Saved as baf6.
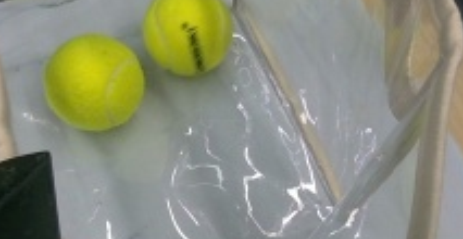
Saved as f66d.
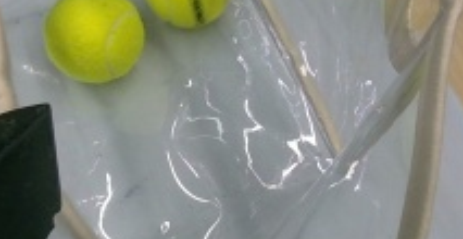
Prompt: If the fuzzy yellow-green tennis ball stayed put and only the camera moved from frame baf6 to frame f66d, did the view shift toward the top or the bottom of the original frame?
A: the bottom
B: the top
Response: A: the bottom

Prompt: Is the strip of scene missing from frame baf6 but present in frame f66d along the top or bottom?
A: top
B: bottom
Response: B: bottom

